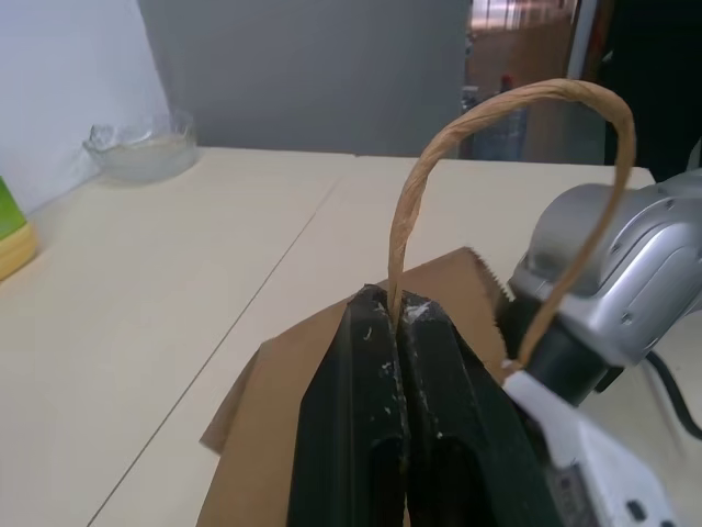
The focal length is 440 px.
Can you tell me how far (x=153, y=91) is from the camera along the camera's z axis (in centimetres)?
78.7

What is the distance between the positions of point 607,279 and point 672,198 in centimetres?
4.5

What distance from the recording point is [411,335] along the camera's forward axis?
0.238 feet

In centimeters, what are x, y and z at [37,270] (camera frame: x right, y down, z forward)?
(-35.9, 0.7, 48.9)

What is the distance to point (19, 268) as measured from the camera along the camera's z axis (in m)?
0.487

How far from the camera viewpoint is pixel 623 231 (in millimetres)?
173

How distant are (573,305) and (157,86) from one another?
83.4 cm

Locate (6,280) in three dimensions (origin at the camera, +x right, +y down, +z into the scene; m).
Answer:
(-0.385, 0.018, 0.477)

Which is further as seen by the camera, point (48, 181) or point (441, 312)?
point (48, 181)

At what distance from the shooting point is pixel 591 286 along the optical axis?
0.177 m

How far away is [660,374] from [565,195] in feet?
0.589

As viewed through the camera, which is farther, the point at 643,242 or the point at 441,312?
the point at 643,242

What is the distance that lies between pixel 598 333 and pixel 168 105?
853 millimetres

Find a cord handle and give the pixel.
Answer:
[440,154]

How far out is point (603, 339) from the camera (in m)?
0.177

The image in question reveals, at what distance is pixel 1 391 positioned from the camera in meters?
0.339

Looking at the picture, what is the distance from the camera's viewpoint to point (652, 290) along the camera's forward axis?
17.5 cm

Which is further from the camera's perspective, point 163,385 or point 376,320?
point 163,385
